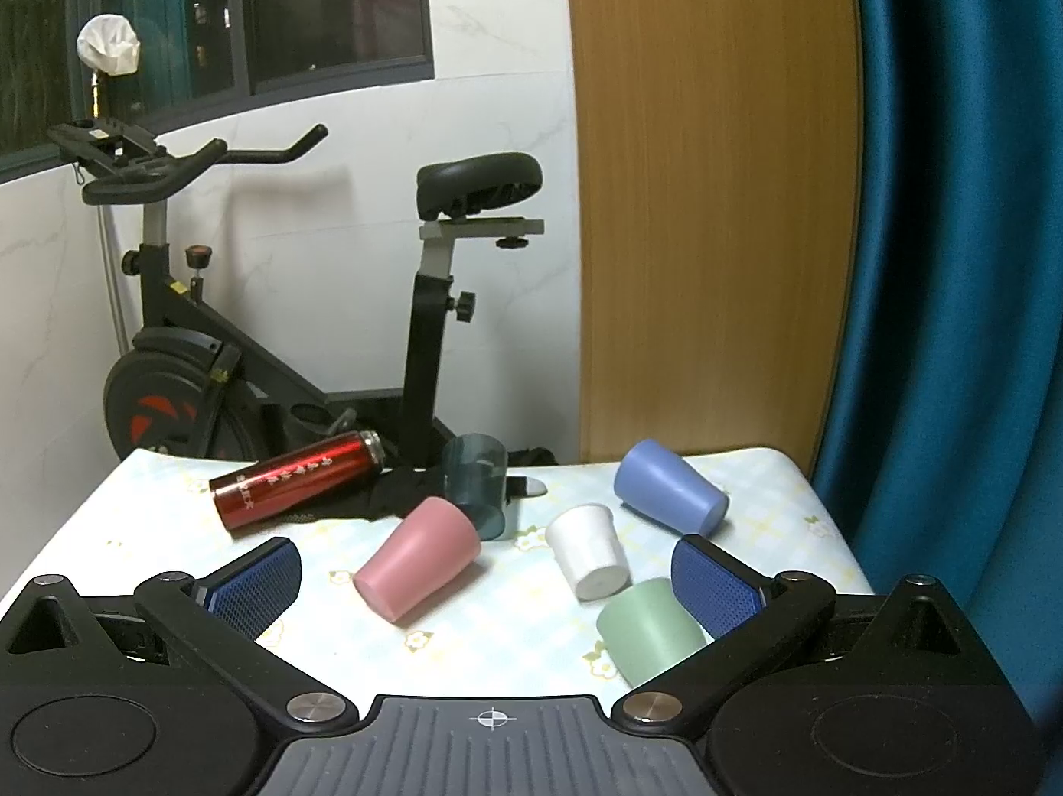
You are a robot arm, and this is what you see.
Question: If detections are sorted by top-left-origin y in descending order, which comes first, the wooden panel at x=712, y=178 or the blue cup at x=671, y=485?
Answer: the blue cup

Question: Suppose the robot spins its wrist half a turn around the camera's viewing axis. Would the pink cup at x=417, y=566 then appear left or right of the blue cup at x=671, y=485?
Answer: right

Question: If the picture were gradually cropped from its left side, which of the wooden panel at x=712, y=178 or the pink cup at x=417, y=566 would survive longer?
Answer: the wooden panel

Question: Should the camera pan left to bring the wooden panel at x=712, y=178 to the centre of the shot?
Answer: no

